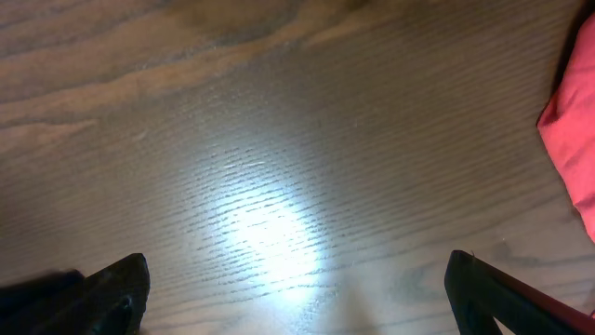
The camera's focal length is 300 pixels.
How far should I advance the hand so its fingertips are level with the fabric at (567, 120)?
11.8cm
Measure how far the fabric at (567, 120) sits above or below the gripper's centerline in the wrist view.
1.8cm up
How far must I translate sideways so my jaws align with the fabric at (567, 120)?
17.6cm to the right
